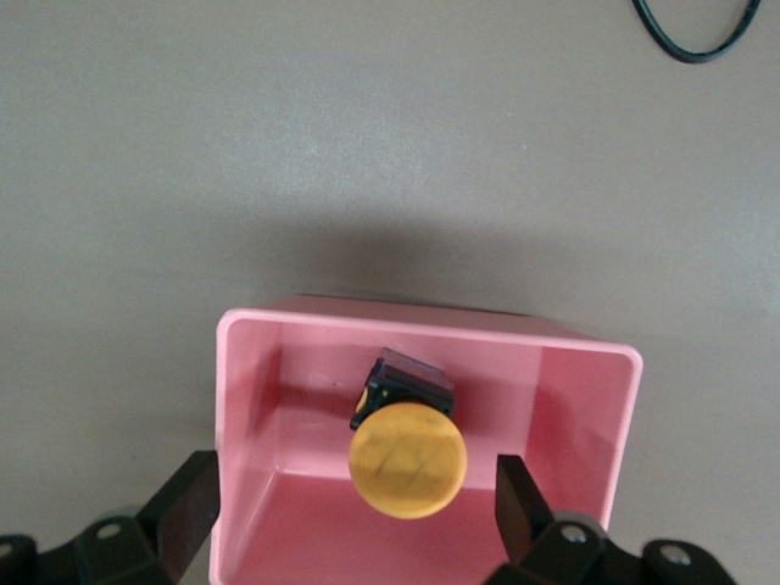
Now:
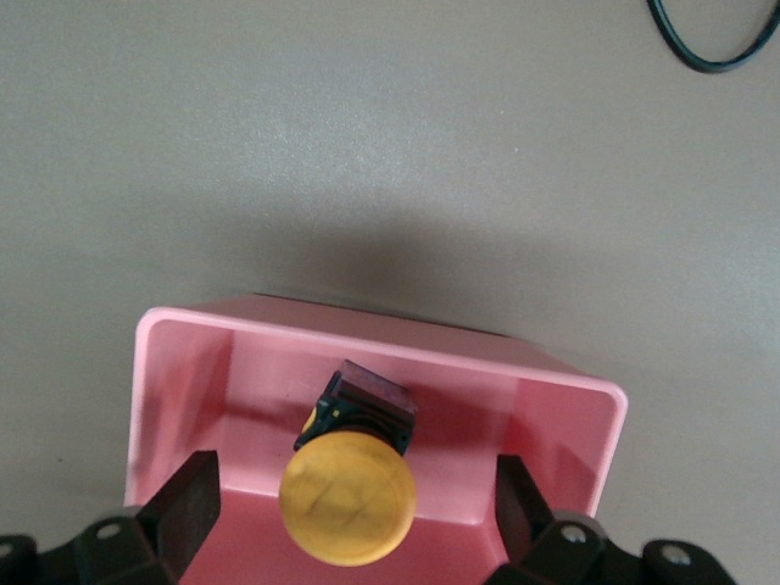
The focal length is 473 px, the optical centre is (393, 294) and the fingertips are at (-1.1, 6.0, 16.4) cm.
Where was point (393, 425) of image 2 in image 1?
[436, 400]
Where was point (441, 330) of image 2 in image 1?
[470, 314]
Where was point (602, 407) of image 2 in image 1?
[620, 369]
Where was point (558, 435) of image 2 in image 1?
[582, 398]
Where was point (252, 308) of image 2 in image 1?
[307, 306]
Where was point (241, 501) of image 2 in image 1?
[301, 483]
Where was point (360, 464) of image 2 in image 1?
[417, 429]
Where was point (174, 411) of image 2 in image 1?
[246, 403]
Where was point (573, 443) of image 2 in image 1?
[595, 404]
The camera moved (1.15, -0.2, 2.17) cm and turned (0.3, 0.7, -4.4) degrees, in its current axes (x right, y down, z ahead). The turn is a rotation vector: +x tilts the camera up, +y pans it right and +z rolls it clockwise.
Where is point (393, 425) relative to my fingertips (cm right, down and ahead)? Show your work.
In image 1: (436, 400)
Lens distortion: small
With the camera's turn undone = (436, 400) rotated by (-0.3, -0.7, 4.4) degrees = (422, 405)
Disparity in x = 422 - 393 = 29 px
Pixels from centre = 422 - 393 = 29 px
Depth = (focal length * move right - pixels from centre * move ahead) / disparity = (473 * 1.15 - 29 * 2.17) / 29 = (543.95 - 62.93) / 29 = 481.02 / 29 = 16.6 cm
Right of the camera = (x - centre x) * depth / focal length = (393 - 393) * 16.6 / 473 = 0.0 cm
Down from the camera = (y - centre y) * depth / focal length = (425 - 294) * 16.6 / 473 = 4.6 cm
From the fingertips = (right, down, depth) - fingertips = (0.0, 4.6, 16.6) - (-1.1, 6.0, 16.4) = (1.1, -1.4, 0.2) cm
Between the fingers? maybe
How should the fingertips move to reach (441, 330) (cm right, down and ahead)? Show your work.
In image 1: (470, 314)
Lens distortion: small
With the camera's turn undone = (470, 314) rotated by (-0.3, -0.7, 4.4) degrees = (462, 322)
Disparity in x = 462 - 441 = 21 px
Pixels from centre = 462 - 393 = 69 px
Depth = (focal length * move right - pixels from centre * move ahead) / disparity = (473 * 1.15 - 69 * 2.17) / 21 = (543.95 - 149.73) / 21 = 394.22 / 21 = 18.8 cm
Right of the camera = (x - centre x) * depth / focal length = (441 - 393) * 18.8 / 473 = 1.9 cm
Down from the camera = (y - centre y) * depth / focal length = (330 - 294) * 18.8 / 473 = 1.4 cm
From the fingertips = (right, down, depth) - fingertips = (1.9, 1.4, 18.8) - (-1.1, 6.0, 16.4) = (3.0, -4.6, 2.4) cm
Between the fingers? no
